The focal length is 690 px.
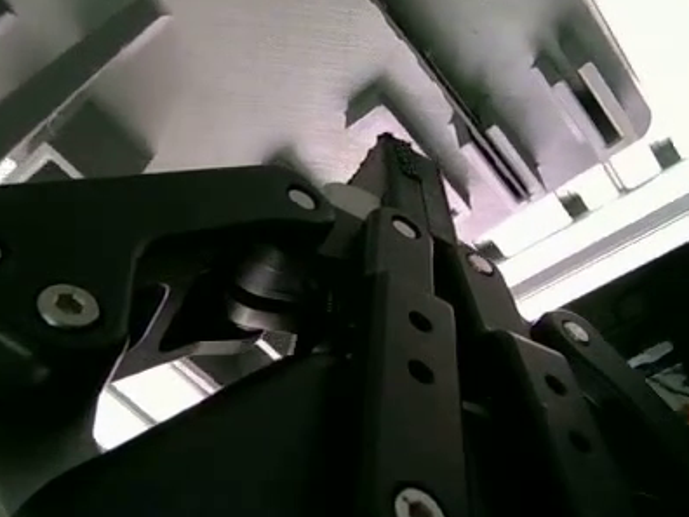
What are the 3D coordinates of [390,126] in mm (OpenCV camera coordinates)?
(17, -47, 245)

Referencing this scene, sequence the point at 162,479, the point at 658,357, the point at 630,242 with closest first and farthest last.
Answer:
the point at 162,479 → the point at 630,242 → the point at 658,357

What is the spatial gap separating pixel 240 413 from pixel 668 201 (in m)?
0.247

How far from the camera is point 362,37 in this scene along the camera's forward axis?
0.238 meters

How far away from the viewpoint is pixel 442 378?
0.287 feet

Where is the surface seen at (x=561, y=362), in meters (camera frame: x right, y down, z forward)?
(0.033, 0.016, 0.104)

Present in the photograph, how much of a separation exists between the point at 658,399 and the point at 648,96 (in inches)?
6.75

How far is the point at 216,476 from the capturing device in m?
0.070

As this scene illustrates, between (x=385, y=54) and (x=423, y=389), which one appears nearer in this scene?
(x=423, y=389)

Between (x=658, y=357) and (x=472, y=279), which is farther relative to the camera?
(x=658, y=357)

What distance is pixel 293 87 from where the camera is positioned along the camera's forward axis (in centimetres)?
24.9

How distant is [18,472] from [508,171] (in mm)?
198

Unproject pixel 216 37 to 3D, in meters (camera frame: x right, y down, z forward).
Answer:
(-0.045, -0.078, 0.240)

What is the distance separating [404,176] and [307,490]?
89mm

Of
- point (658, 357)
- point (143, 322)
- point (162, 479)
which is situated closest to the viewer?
point (162, 479)

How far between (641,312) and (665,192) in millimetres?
1104

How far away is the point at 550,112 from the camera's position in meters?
0.251

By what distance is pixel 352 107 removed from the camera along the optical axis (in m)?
0.252

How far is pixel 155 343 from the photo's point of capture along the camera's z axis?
105mm

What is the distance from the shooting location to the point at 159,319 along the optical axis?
4.07 inches

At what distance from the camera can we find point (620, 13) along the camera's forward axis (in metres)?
0.233

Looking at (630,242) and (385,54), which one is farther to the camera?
(630,242)
